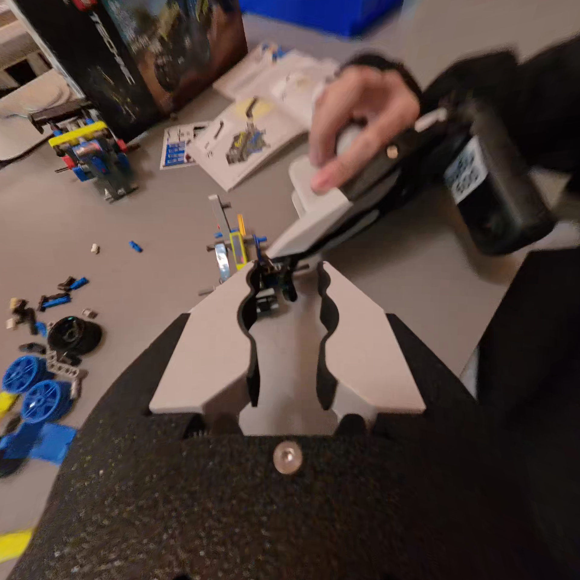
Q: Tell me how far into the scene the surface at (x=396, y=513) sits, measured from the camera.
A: 4.3 centimeters
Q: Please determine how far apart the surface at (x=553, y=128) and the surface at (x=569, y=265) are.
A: 11.4 centimeters
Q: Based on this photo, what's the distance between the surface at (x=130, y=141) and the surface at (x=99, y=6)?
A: 12.2 centimeters
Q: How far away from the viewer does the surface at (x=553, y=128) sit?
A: 20.0 centimeters
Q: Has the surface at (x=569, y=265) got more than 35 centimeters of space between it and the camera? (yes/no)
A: no
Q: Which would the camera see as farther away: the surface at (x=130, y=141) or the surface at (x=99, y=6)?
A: the surface at (x=130, y=141)
